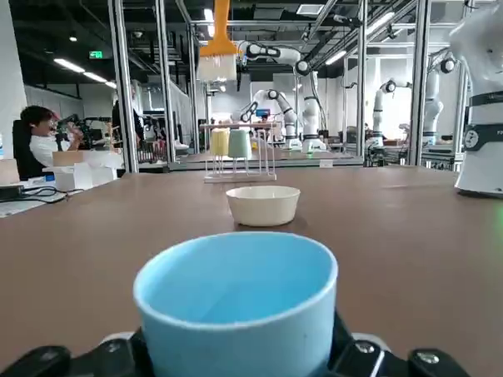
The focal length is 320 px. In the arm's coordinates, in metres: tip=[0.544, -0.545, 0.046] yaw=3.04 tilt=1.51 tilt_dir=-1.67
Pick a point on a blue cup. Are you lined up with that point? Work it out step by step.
Blue cup: pixel (236, 305)
Spot straight below the gripper: (250, 309)
Gap right in the picture: about -0.006 m
Gap up in the picture: about -0.009 m
Picture right, in the arm's axes = (cos(yaw), sin(yaw)) = (cos(3.04), sin(3.04)) = (-0.995, 0.101)
Picture up, in the arm's axes = (-sin(yaw), cos(yaw)) = (-0.101, -0.995)
Move = gap right * picture right + gap up * picture up = -0.006 * (-0.995, 0.101) + (-0.009) * (-0.101, -0.995) = (0.007, 0.008) m
Goal = tip + move = (0.544, -0.545) + (0.007, 0.008) = (0.551, -0.537) m
Length of the move = sqrt(0.007^2 + 0.008^2) = 0.011 m
Lined up (within 0.02 m)? 0.011 < 0.02, so yes
